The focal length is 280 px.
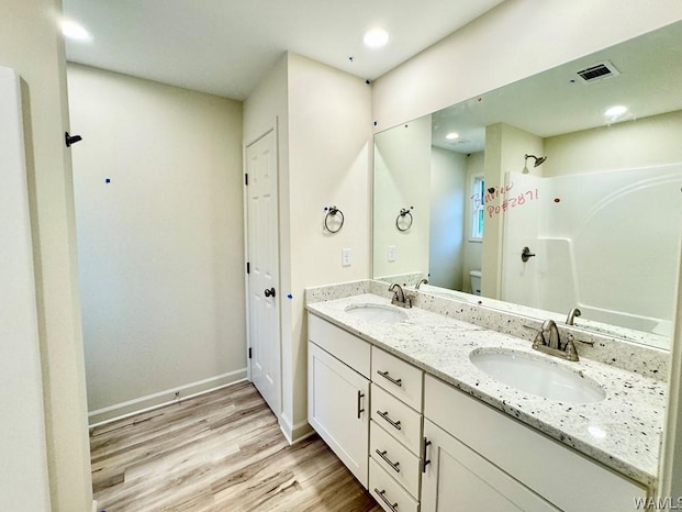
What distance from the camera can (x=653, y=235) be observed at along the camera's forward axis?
107 centimetres

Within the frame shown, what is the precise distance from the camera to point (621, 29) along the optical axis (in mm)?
1040

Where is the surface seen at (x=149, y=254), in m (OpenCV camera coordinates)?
(-1.46, -0.01, 2.15)

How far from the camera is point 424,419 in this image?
1130 mm

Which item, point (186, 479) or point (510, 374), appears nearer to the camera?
point (510, 374)

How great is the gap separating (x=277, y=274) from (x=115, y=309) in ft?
4.04

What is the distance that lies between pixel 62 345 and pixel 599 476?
1.74 metres

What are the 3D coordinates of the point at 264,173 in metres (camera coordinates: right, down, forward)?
(-0.57, -0.62, 2.11)

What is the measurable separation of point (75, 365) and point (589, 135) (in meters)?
2.26

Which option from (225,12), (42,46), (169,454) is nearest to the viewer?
(42,46)

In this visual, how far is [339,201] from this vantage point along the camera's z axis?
198 cm

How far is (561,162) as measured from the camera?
125 cm

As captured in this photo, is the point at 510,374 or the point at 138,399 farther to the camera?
the point at 138,399

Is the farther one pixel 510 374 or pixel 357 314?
pixel 357 314

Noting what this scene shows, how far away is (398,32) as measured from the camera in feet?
5.04

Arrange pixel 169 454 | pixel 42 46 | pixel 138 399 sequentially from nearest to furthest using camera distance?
1. pixel 42 46
2. pixel 169 454
3. pixel 138 399

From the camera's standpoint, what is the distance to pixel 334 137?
1.92 metres

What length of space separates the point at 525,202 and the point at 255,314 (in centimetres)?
208

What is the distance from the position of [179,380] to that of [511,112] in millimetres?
2924

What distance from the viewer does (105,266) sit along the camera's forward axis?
6.58 feet

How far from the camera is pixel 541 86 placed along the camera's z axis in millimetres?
1276

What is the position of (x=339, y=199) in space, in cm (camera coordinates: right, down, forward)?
(-1, -39, 198)

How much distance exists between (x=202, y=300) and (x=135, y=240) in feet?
2.22
